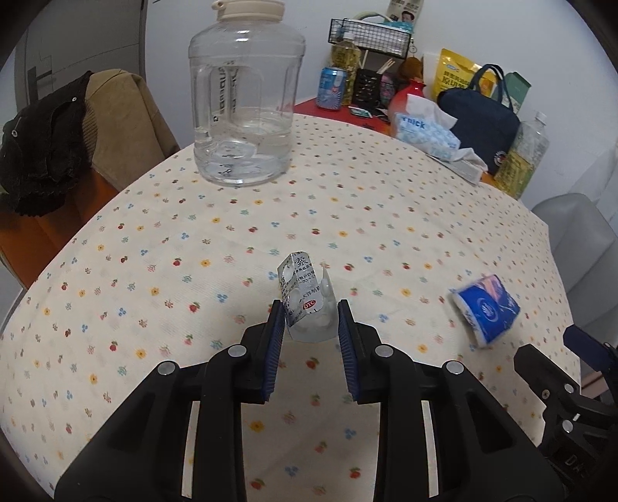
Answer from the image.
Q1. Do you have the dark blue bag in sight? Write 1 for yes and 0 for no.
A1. 1

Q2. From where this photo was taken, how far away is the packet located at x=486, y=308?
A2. 157 mm

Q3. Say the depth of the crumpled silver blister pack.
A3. 110 mm

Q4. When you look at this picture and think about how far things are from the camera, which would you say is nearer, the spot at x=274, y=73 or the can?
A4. the spot at x=274, y=73

